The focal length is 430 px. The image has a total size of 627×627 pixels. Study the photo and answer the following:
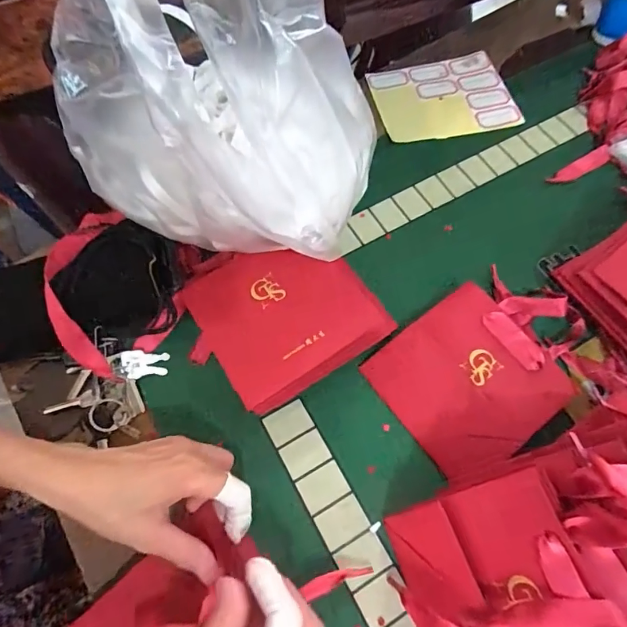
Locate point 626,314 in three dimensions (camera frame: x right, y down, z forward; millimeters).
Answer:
(276, 1, 381)

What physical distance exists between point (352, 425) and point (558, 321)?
0.760ft

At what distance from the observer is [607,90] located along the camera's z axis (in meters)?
0.521

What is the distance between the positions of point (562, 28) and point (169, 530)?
771mm

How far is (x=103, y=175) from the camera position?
0.378 m

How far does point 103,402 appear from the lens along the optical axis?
0.387m

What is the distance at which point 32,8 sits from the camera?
31.3 centimetres

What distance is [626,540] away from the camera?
228mm

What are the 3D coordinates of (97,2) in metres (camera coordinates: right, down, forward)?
(-0.146, -0.211, 0.294)

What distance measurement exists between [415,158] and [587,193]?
0.633 ft

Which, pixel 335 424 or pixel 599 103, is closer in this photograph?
pixel 335 424

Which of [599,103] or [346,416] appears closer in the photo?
[346,416]

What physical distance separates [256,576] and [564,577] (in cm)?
18.5

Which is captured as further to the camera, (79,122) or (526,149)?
(526,149)

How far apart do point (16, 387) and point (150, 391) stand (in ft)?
0.423

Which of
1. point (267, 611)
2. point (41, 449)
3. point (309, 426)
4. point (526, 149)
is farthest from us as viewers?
point (526, 149)

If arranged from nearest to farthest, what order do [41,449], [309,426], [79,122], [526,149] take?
[41,449]
[79,122]
[309,426]
[526,149]

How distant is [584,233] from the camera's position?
472 mm

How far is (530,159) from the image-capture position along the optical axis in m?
0.511

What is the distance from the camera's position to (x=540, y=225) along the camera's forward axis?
0.471m

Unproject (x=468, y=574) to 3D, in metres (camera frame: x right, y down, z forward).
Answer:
(0.107, 0.181, 0.300)

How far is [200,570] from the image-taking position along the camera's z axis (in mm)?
302

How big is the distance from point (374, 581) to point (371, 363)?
177 millimetres
